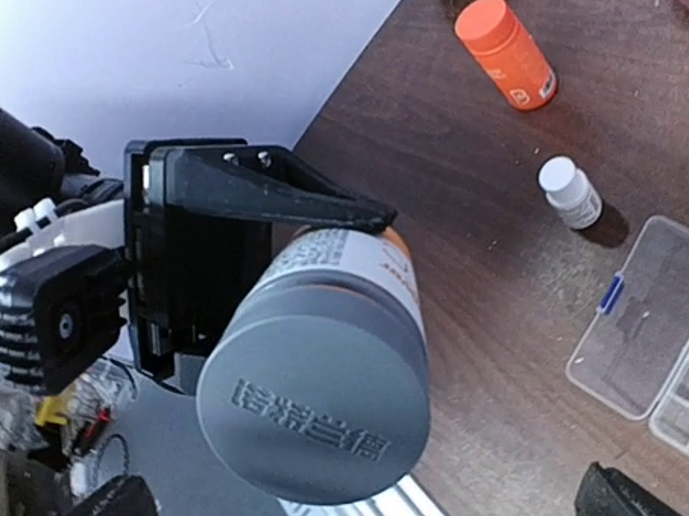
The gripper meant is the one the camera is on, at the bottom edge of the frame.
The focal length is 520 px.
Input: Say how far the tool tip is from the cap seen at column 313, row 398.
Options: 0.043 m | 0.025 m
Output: 0.025 m
